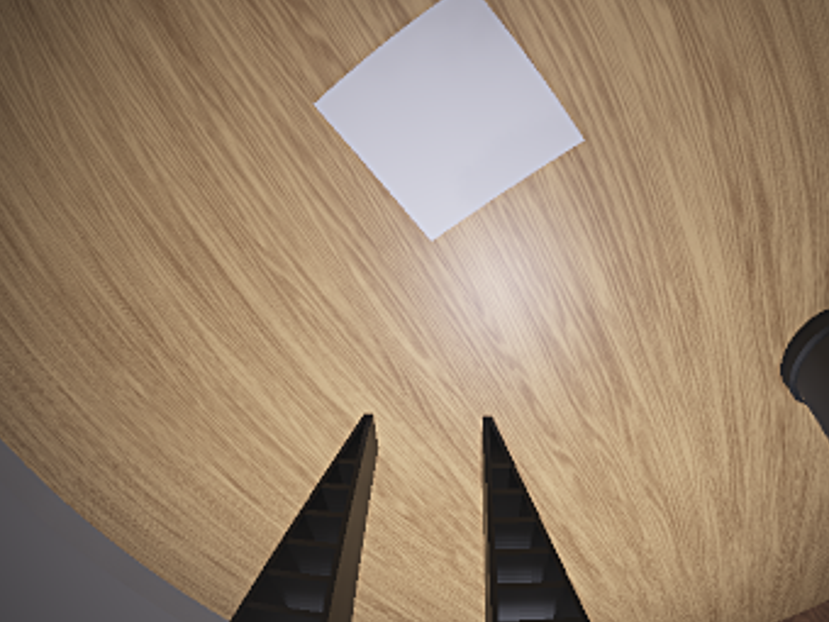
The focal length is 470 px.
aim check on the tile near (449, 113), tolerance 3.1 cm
no

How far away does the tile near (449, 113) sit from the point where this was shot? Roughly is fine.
about 24 cm

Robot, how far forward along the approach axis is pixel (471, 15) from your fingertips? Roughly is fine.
about 16 cm

